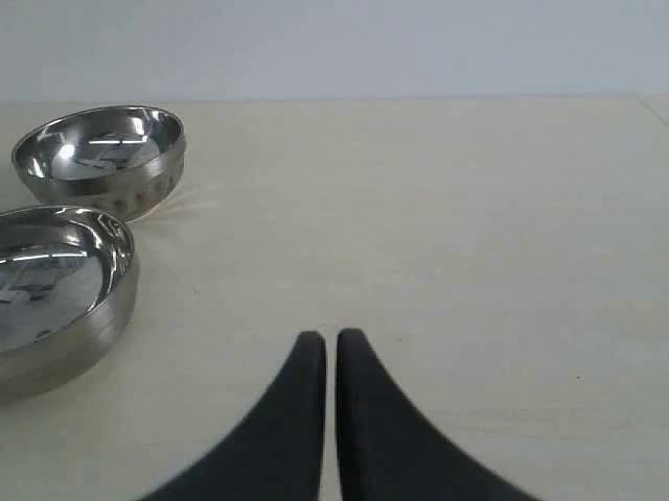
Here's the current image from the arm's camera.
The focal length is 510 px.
1. Measure the wider plain steel bowl located at (53, 291) to point (23, 391), straight line.
~7.3 centimeters
2. Which is nearer to us in this shot, the wider plain steel bowl located at (53, 291) or point (123, 120)?
the wider plain steel bowl located at (53, 291)
3. Estimate how far from the lens point (33, 365) is.
~27.2 centimeters
4. Can you tell if point (614, 386) is more than 10 centimeters away from the camera?
yes
5. How far from the camera would you say point (142, 264) is?
~40.5 centimeters
6. Between point (33, 365) and point (52, 40), how far is it?
~50.7 centimeters
7. camera to point (52, 40) distance pls
~63.4 centimeters
